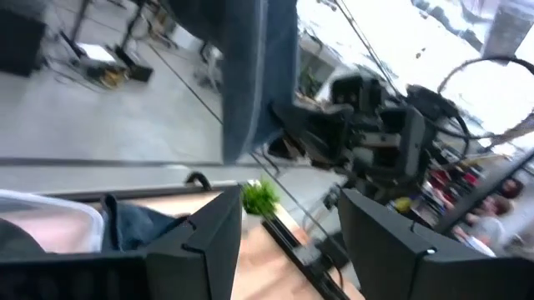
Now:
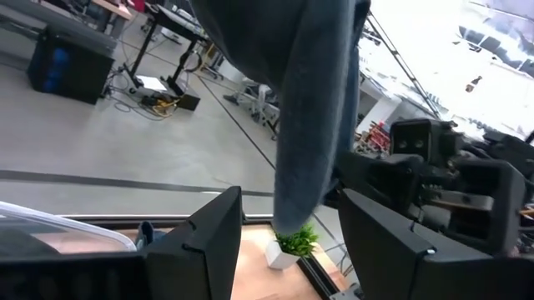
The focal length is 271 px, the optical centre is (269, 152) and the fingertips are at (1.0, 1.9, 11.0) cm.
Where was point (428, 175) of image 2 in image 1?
[358, 122]
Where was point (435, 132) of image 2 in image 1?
[365, 86]
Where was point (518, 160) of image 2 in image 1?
[428, 107]
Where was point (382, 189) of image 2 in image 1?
[320, 136]
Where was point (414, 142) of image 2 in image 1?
[349, 96]
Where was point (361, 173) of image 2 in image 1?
[302, 123]
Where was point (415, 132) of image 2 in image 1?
[350, 87]
